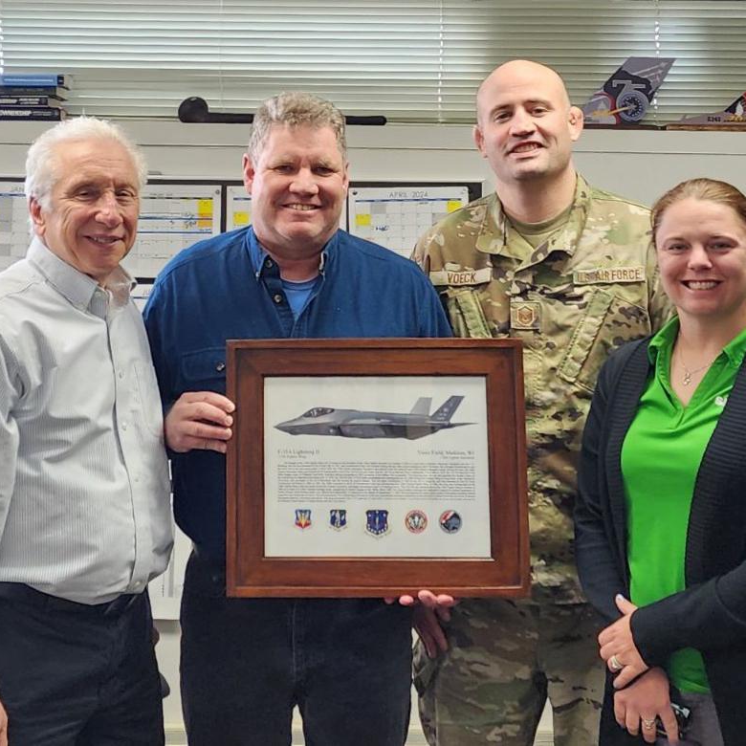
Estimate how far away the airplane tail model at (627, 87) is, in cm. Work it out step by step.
Opposite edges: (660, 57), (599, 125)
Real span ~ 36.8 cm
Span in the image = sqrt((660 - 599)**2 + (125 - 57)**2) = 91 px
Focal length ~ 940 px
Distance = focal length * real span / span in the image = 940 * 36.8 / 91 = 380.1 cm
